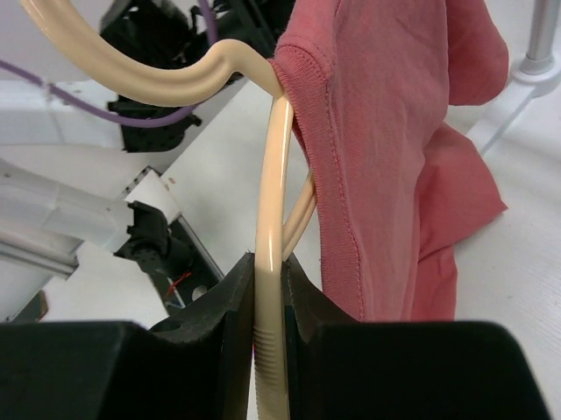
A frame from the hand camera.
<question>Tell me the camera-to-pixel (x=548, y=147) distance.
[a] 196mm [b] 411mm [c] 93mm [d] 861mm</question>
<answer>b</answer>
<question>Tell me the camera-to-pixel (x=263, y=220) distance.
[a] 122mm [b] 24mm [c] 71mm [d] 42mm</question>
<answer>a</answer>
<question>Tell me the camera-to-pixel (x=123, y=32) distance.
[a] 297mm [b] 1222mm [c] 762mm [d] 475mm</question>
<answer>a</answer>
